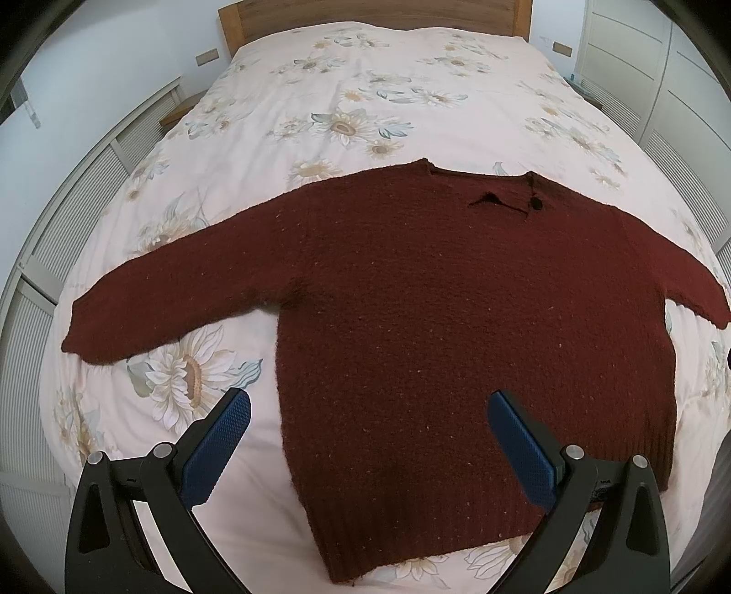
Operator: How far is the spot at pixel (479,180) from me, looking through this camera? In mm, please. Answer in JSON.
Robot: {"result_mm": 344}
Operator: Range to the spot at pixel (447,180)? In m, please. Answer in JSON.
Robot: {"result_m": 0.343}
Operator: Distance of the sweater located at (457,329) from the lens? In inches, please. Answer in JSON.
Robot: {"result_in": 9.8}
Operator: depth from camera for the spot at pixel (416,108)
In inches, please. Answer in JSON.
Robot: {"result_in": 19.1}
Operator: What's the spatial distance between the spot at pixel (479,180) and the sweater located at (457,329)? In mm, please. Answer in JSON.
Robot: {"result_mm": 233}
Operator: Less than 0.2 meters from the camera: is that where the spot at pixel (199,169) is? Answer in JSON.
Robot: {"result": false}
